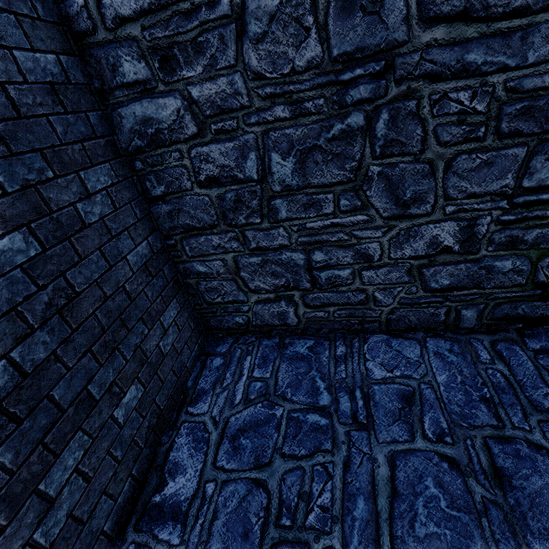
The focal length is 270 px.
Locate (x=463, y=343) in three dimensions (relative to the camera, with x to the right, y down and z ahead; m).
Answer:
(2.05, 0.75, 2.97)

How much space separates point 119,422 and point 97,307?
983 mm

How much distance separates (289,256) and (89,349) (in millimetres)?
1938

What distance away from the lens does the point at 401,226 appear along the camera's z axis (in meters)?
2.57

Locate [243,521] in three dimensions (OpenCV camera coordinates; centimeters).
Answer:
(-24, 186, 207)

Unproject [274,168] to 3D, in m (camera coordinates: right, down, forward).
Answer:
(0.00, -0.95, 2.46)

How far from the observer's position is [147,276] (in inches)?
109

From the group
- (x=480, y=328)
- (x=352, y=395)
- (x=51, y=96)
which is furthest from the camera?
(x=480, y=328)

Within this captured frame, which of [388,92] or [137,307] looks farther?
[137,307]

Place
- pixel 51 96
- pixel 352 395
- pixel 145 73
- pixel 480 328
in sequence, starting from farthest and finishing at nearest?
pixel 480 328
pixel 352 395
pixel 145 73
pixel 51 96

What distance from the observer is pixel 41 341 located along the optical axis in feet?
5.74

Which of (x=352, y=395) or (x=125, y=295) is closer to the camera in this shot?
(x=125, y=295)

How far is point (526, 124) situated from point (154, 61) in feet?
9.34

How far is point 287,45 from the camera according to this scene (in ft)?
6.47

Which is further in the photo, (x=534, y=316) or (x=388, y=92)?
(x=534, y=316)

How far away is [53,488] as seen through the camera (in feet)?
5.74

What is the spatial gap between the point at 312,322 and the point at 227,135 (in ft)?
7.39

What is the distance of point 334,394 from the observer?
278 cm

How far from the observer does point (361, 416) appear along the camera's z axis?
2.54m

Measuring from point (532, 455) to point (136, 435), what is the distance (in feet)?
10.4

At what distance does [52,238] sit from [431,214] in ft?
9.83

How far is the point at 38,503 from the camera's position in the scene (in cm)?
166

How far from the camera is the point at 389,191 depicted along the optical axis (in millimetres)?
2418
